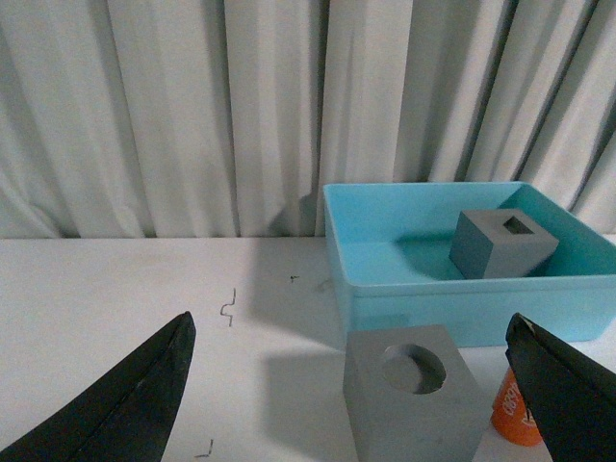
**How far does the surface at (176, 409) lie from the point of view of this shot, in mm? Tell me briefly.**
I'd say 92mm.

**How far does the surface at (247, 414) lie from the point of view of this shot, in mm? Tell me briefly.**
I'd say 364mm.

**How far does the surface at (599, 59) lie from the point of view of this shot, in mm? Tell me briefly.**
I'd say 489mm.

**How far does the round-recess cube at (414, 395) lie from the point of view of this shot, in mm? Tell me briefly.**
I'd say 287mm.

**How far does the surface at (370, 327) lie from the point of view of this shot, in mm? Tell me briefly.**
I'd say 399mm.

